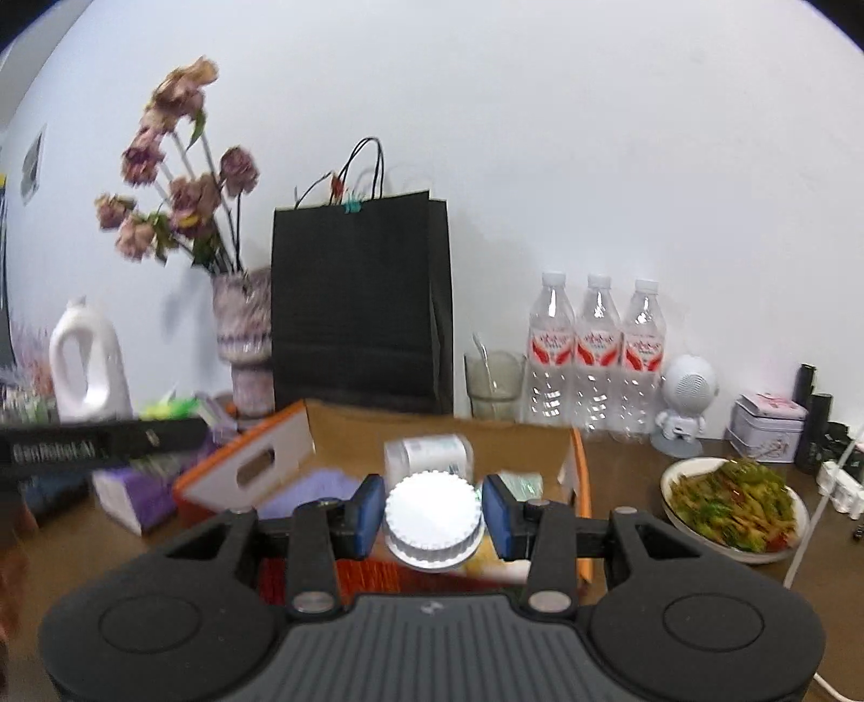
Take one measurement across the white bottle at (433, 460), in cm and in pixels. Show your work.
Physical size ≈ 8.6 cm
Edge pixels: (384, 464), (473, 457)
Size in the image = √((473 − 384)² + (464 − 457)²) = 89 px
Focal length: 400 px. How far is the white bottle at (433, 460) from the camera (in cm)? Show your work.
Distance from the camera = focal length × physical size / size in the image = 400 × 8.6 / 89 = 38.7 cm
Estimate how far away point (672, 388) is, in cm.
46.6
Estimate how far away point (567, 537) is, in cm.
7.8
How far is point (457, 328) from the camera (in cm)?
60.2
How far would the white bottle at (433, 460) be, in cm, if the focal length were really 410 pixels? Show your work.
Distance from the camera = focal length × physical size / size in the image = 410 × 8.6 / 89 = 39.6 cm
